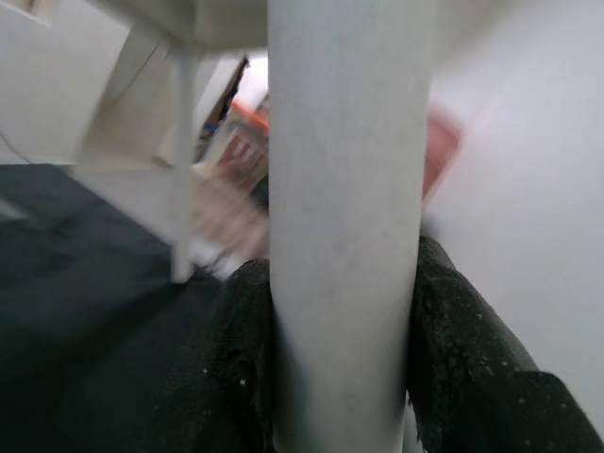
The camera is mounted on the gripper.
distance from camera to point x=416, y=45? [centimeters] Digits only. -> 6.2
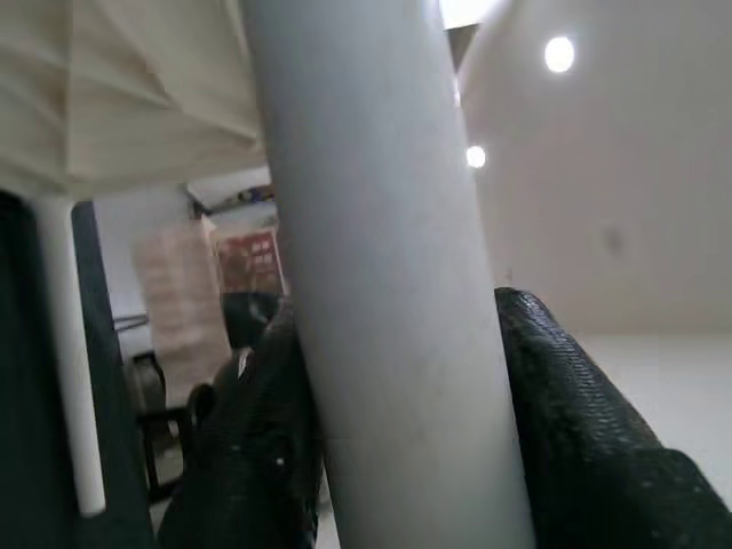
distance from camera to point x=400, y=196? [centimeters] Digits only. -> 5.9
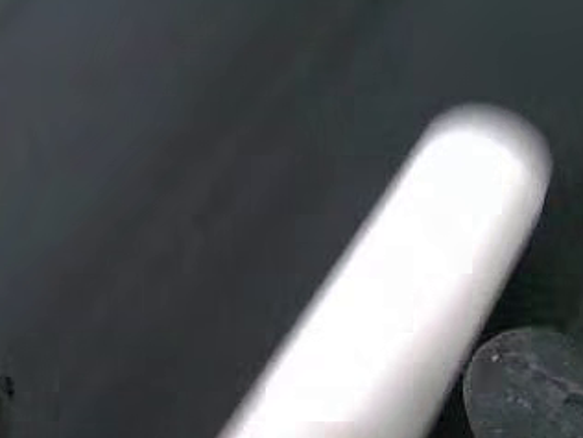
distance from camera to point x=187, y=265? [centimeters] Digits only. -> 20.7
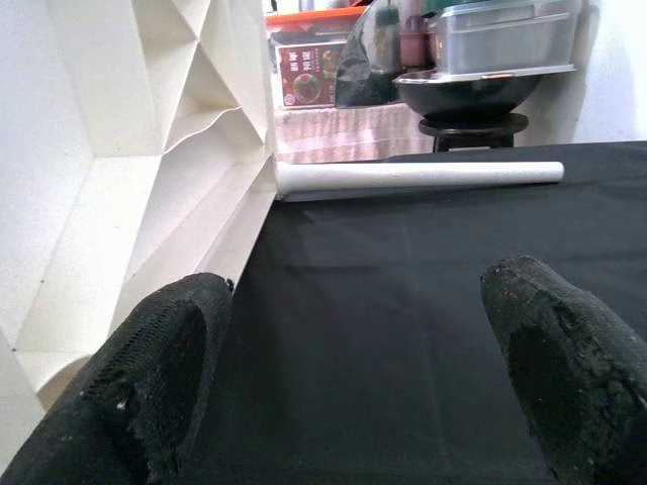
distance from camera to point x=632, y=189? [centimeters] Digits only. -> 45.0
